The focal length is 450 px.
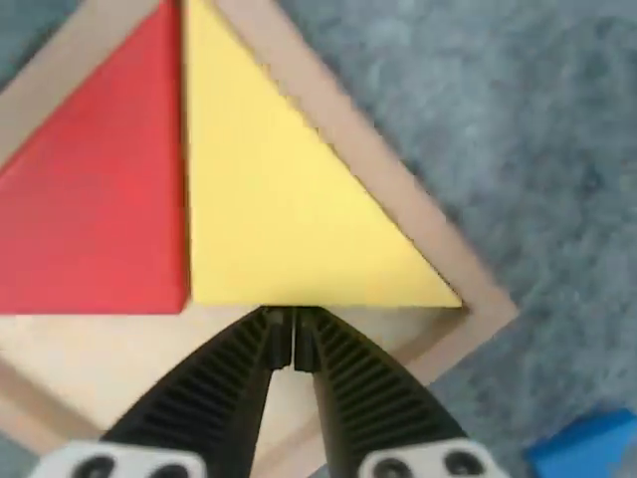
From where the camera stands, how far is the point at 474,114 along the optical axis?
112 mm

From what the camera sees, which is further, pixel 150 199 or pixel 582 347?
pixel 582 347

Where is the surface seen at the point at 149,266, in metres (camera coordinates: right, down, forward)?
(-0.038, 0.008, 0.106)

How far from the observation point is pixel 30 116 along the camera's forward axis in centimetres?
9.3

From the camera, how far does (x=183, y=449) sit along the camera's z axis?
3.03 inches

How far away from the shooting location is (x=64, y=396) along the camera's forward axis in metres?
0.124

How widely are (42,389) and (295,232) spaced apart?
0.082m

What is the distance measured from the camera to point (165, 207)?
0.334 ft

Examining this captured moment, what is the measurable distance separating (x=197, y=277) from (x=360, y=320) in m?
0.047

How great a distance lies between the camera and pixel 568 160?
119 millimetres

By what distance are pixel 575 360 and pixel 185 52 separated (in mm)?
140

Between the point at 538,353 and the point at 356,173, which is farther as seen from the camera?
the point at 538,353

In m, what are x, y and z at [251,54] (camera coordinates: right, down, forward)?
(-0.013, -0.037, 0.094)

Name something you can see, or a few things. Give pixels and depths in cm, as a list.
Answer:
- red triangle (101, 198): 10.0 cm

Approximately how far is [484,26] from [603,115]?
3.9cm

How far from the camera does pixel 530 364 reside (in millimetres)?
139

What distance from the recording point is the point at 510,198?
12.0 cm
